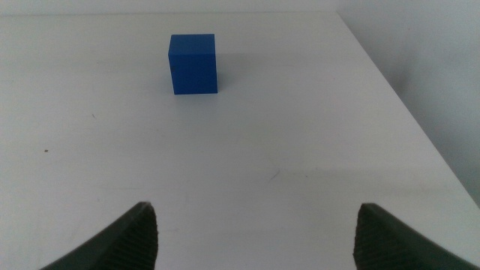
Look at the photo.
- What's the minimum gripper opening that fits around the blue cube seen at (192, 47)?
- 4.9 cm.
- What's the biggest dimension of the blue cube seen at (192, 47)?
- 7.1 cm.
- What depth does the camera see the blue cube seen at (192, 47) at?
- 37.8 cm.
